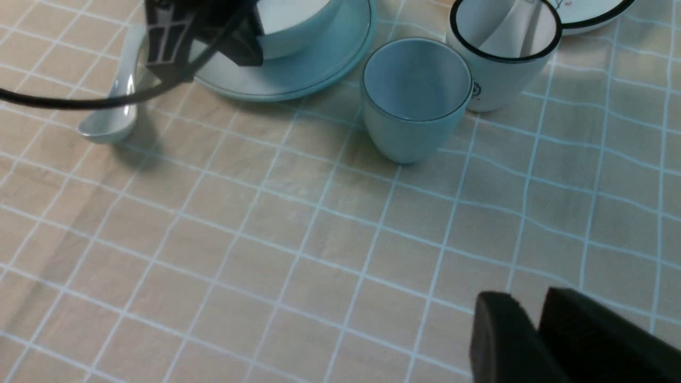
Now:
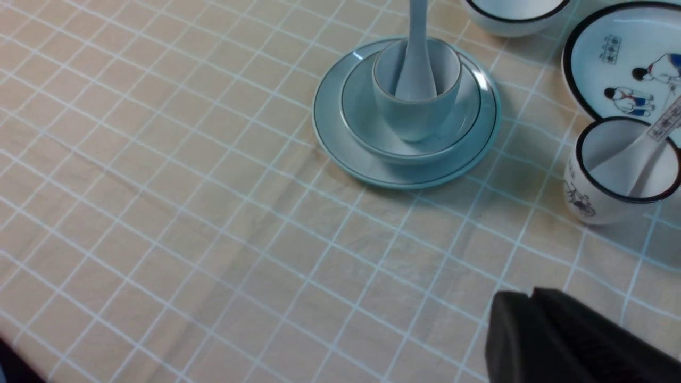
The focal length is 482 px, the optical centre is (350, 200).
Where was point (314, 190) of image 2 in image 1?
[179, 118]
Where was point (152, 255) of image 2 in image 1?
out of view
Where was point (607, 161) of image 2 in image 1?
[492, 35]
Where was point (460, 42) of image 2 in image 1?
out of view
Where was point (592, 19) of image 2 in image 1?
out of view
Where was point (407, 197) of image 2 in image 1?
[287, 112]
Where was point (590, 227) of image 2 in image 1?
[482, 115]
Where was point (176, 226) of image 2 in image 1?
[13, 180]
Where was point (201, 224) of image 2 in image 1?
[44, 173]
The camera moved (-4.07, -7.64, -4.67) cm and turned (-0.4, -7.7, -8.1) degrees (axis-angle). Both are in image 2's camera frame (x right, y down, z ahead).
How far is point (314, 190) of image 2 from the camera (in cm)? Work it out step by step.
Match in image 1: (179, 118)
Lens distortion: small
With the camera's turn undone = (179, 118) rotated by (0.4, 7.7, 8.1) degrees = (261, 99)
Shift in y = 99 - 190 = -91 px
Pixels from centre = 99 - 200 = -101 px
Depth = (focal length * move down - pixels from centre * move ahead) / shift = (482 * (-7.64) - (-101) * (-4.67)) / (-91) = (-3682.48 - 471.67) / (-91) = -4154.15 / (-91) = 45.6 cm
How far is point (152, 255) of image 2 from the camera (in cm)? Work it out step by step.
Match in image 1: out of view, so can't triangulate
Estimated depth: about 44.1 cm
